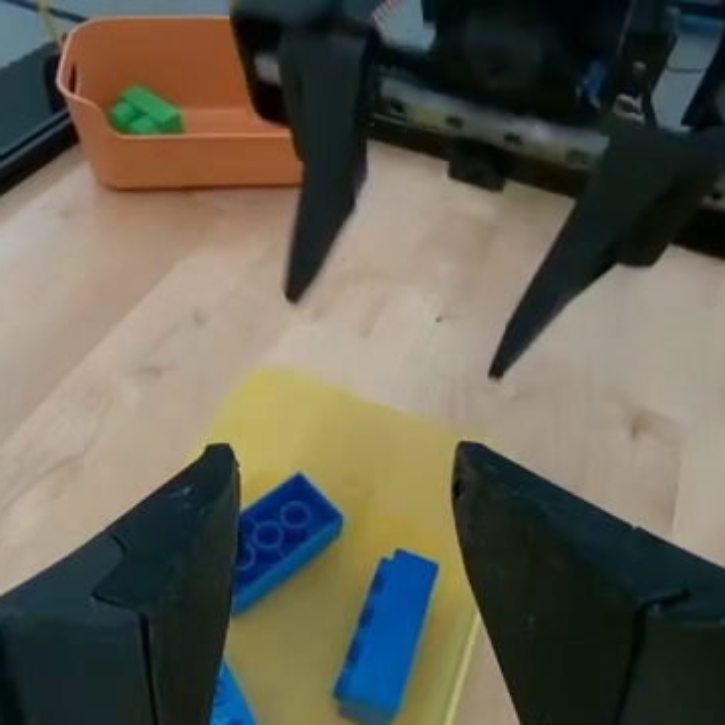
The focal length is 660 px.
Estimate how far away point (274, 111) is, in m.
0.252
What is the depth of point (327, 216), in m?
0.201
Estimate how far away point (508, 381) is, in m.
0.387
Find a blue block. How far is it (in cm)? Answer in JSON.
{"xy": [391, 617], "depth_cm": 25.7}
